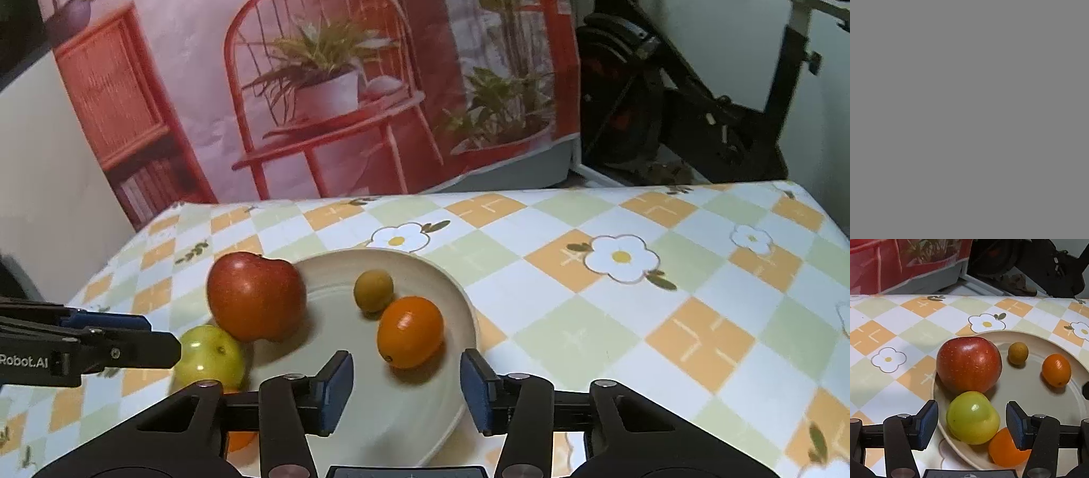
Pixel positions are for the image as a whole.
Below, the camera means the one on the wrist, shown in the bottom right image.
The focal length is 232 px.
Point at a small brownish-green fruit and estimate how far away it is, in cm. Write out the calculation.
Pixel: (1018, 353)
Edges: (1015, 367), (1020, 342)
Size in the image = √((1020 − 1015)² + (367 − 342)²) = 25 px
Actual size ≈ 3.3 cm
Distance from the camera = focal length × actual size ÷ size in the image = 232 × 3.3 ÷ 25 = 30.6 cm
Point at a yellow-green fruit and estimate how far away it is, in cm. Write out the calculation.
Pixel: (972, 418)
Edges: (955, 397), (987, 441)
Size in the image = √((987 − 955)² + (441 − 397)²) = 54 px
Actual size ≈ 4.7 cm
Distance from the camera = focal length × actual size ÷ size in the image = 232 × 4.7 ÷ 54 = 20.2 cm
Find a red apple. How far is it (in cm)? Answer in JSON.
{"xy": [968, 366], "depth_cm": 20.8}
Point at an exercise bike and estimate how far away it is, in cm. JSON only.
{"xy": [1053, 250], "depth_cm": 97.3}
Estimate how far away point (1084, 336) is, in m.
0.374
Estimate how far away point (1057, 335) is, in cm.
36.4
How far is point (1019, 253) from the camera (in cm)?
119.5
